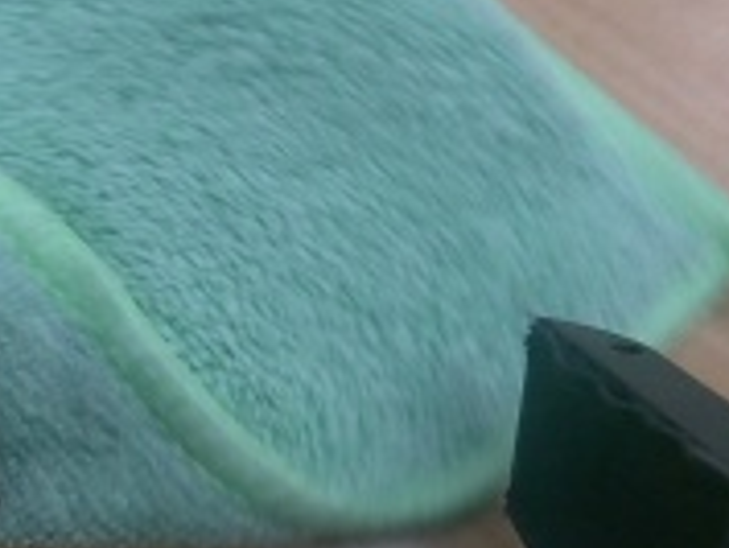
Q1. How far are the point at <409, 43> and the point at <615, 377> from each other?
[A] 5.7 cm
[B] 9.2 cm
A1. [A] 5.7 cm

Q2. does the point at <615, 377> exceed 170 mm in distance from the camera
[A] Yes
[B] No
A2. [B] No

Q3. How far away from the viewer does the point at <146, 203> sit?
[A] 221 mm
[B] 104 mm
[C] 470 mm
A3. [B] 104 mm

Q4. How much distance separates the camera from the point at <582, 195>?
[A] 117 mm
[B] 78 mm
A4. [A] 117 mm

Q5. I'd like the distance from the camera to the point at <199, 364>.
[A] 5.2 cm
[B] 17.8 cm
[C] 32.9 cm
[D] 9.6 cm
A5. [D] 9.6 cm

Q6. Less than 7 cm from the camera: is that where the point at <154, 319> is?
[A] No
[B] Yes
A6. [A] No

